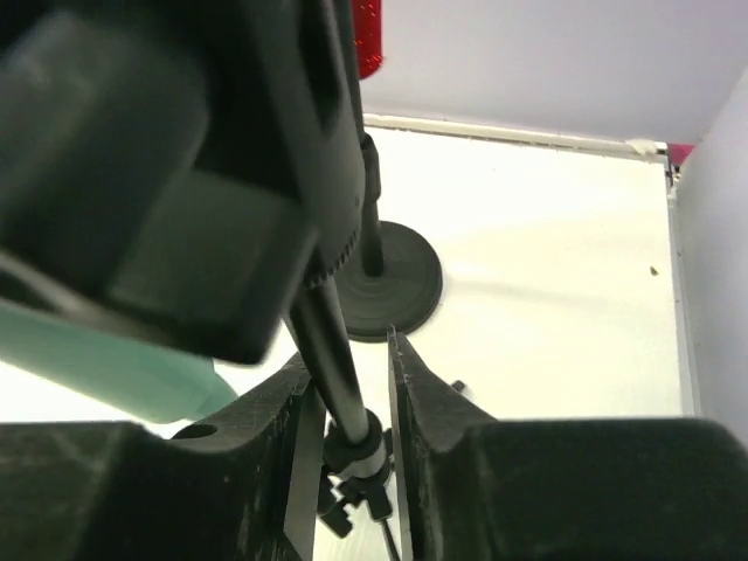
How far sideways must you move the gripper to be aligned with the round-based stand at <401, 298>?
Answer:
Right: 2.6 cm
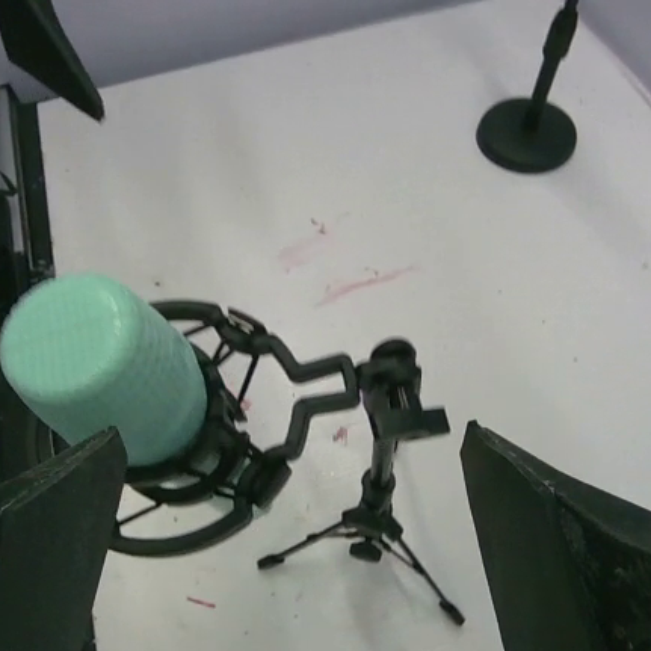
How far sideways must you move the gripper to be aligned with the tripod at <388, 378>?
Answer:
Right: 3.1 cm
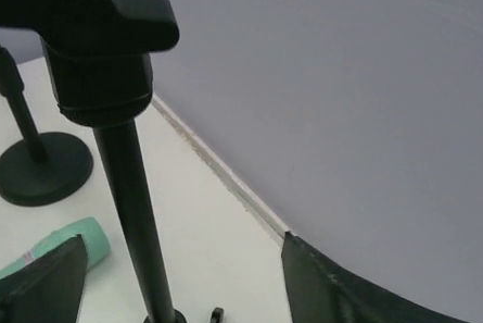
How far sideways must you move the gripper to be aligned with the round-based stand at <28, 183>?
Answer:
Left: 17.7 cm
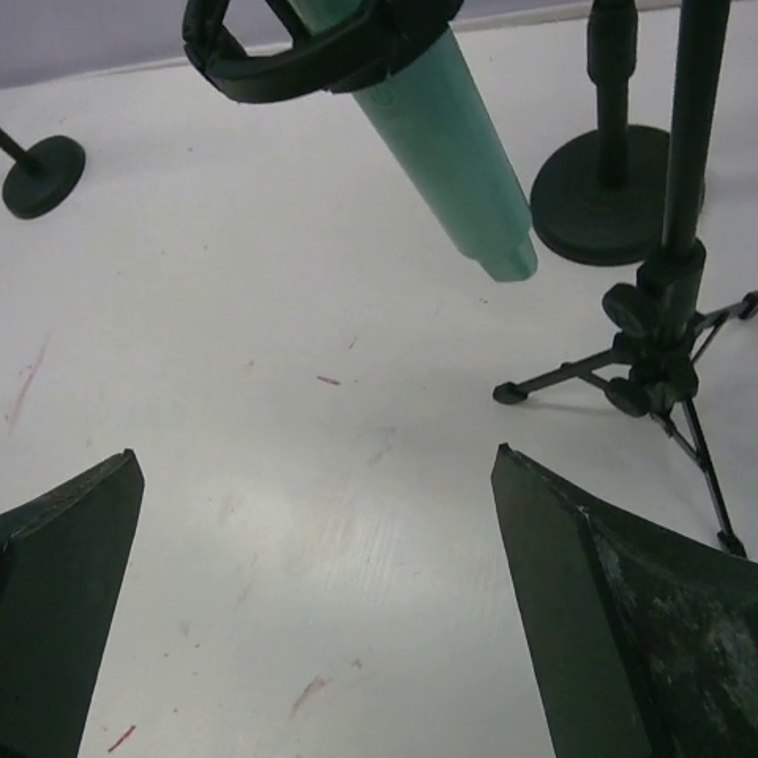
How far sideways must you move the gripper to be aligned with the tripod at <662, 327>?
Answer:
Right: 13.4 cm
